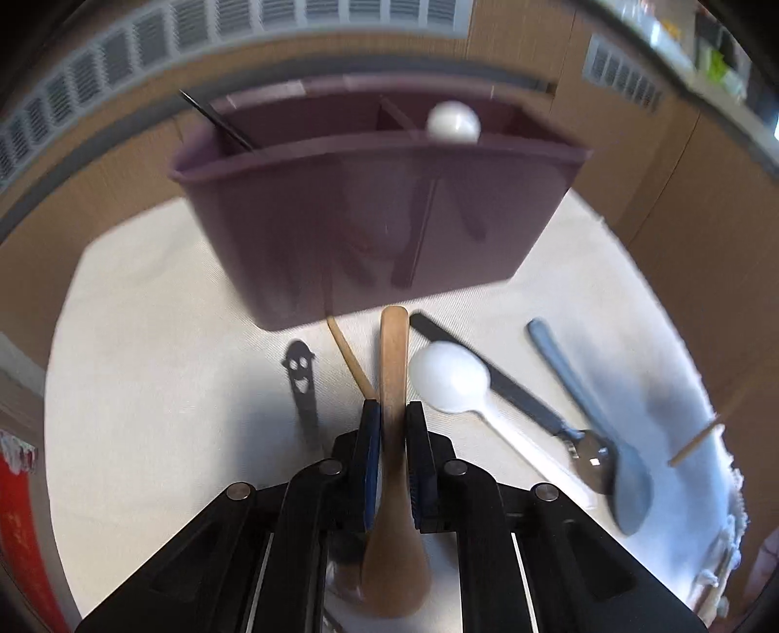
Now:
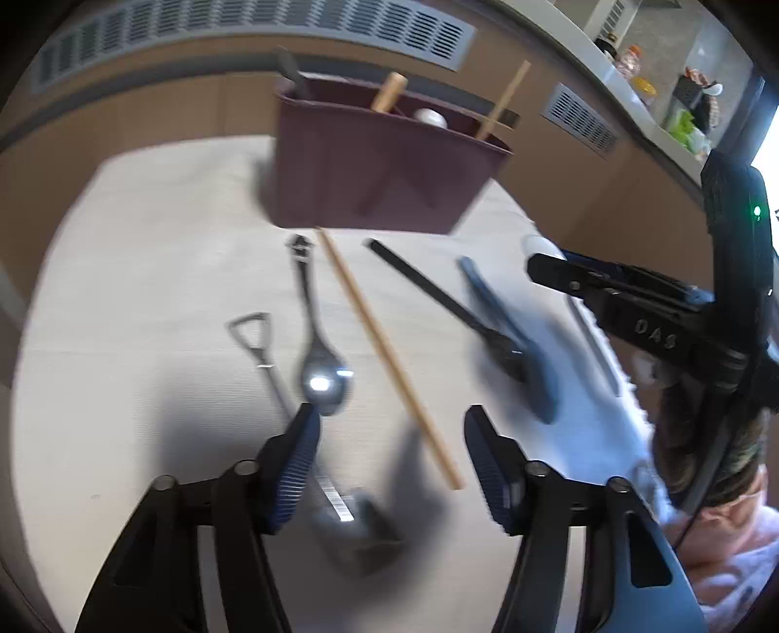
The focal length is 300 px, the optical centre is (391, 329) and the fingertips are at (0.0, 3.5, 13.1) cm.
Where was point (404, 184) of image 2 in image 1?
[439, 228]
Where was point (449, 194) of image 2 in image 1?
[508, 227]
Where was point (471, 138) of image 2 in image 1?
[530, 148]
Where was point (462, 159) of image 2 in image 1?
[523, 180]
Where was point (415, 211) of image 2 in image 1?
[462, 258]
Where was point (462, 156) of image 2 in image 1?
[523, 176]
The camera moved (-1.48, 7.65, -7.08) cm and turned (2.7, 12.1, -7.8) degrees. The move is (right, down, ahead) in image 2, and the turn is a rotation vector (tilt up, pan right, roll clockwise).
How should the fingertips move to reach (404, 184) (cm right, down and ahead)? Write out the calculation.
In image 1: (439, 228)
Lens distortion: too large to triangulate
Depth ≈ 20.3 cm
Right of the camera ≈ 1.0 cm
Down from the camera ≈ -10.7 cm
Offset = (right, down, depth) − fingertips = (1.0, -10.7, 20.3) − (0.0, 3.5, 13.1) = (1.0, -14.2, 7.2) cm
Between the fingers? no
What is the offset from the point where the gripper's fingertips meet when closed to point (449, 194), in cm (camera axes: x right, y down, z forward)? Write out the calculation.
In image 1: (508, 227)
Lens distortion: too large to triangulate
Depth ≈ 22.3 cm
Right of the camera ≈ 4.7 cm
Down from the camera ≈ -11.0 cm
Offset = (right, down, depth) − fingertips = (4.7, -11.0, 22.3) − (0.0, 3.5, 13.1) = (4.7, -14.5, 9.2) cm
Between the fingers? no
